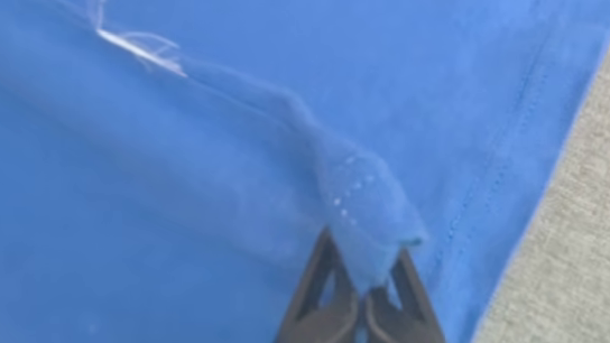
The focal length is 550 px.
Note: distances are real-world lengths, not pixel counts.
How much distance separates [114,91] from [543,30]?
132mm

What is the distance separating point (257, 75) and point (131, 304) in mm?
73

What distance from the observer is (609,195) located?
0.489 feet

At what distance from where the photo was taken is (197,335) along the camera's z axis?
5.30 inches

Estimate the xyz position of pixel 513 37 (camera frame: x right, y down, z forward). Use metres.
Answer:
(0.066, -0.042, 0.174)

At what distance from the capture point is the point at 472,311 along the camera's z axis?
0.444 feet

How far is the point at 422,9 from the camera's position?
0.178 meters

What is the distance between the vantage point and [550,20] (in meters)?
0.177

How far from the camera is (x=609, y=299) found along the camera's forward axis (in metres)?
0.137

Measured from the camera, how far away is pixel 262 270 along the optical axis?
0.140 meters

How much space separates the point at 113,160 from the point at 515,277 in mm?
111

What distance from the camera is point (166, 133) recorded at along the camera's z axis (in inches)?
5.89

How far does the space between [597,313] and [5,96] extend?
6.76 inches

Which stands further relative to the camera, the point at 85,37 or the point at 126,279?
the point at 85,37

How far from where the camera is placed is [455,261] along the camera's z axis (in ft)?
0.463

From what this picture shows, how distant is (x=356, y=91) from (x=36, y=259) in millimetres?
97

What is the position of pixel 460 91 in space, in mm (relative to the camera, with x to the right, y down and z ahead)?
(47, -24, 164)

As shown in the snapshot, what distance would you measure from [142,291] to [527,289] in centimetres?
9.7

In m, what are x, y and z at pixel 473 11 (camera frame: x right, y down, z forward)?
(0.055, -0.052, 0.178)
